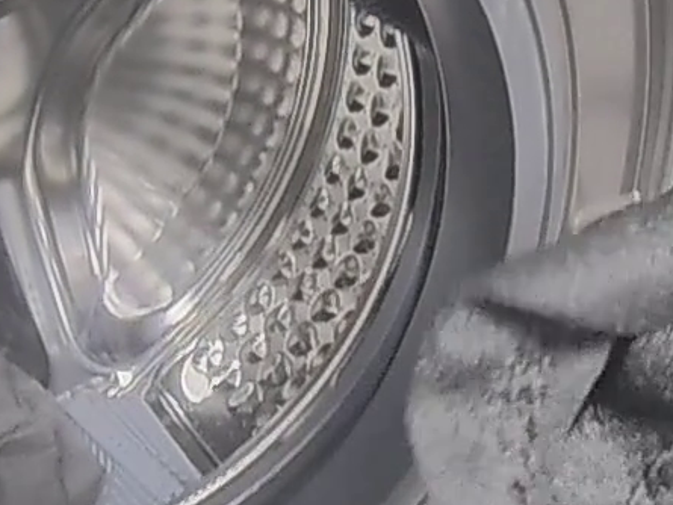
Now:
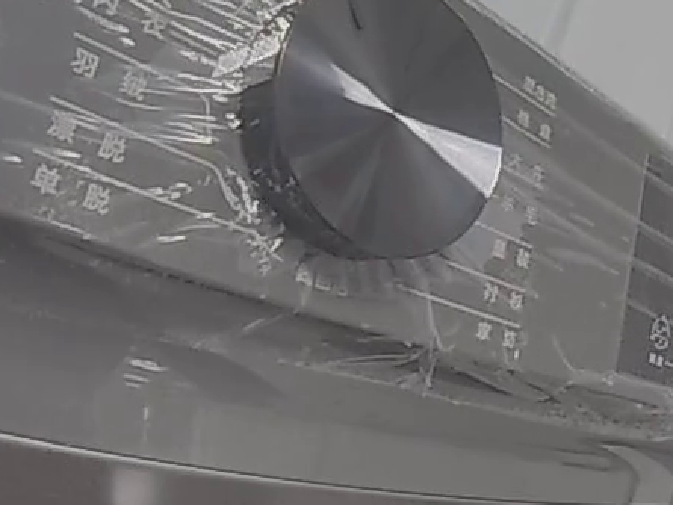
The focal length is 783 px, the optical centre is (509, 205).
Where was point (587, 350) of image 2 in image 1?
out of view
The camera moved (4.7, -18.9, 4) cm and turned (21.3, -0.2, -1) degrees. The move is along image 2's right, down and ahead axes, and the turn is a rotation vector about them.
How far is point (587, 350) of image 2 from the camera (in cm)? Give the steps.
In image 1: out of view, so can't triangulate
Estimated depth: about 23.0 cm
